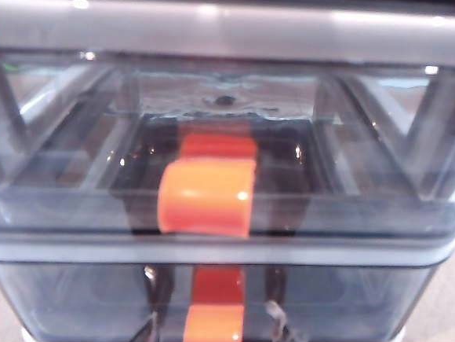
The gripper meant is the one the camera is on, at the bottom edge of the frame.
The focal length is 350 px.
> How should I move, left or right, to get my gripper in line with the bottom drawer @ (111, 302)?
Looks like left.
